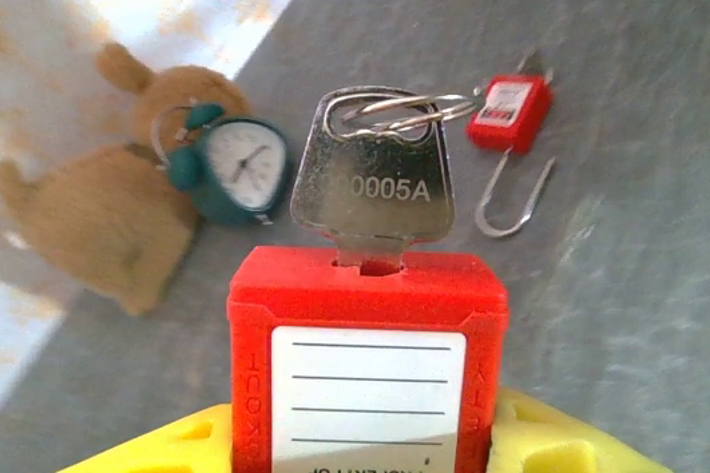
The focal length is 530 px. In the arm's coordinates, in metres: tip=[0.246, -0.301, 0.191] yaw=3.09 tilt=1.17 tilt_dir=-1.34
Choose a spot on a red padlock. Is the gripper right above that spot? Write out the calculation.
Red padlock: at (364, 390)
Going straight down, the gripper lands at: (362, 425)
Offset right in the picture ≈ 0.015 m
Offset up in the picture ≈ -0.003 m
Picture right, in the arm's axes = (cos(yaw), sin(yaw)) = (cos(3.09), sin(3.09)) = (-0.999, 0.052)
Picture up, in the arm's axes = (-sin(yaw), cos(yaw)) = (-0.052, -0.999)
Move = offset right · picture right + offset up · picture up = 0.015 · (-0.999, 0.052) + (-0.003) · (-0.052, -0.999) = (-0.015, 0.004) m
New position = tip + move = (0.246, -0.301) + (-0.015, 0.004) = (0.231, -0.297) m
Length of the move = √((-0.015)² + 0.004²) = 0.016 m
Lined up (within 0.02 m)? 0.016 < 0.02, so yes
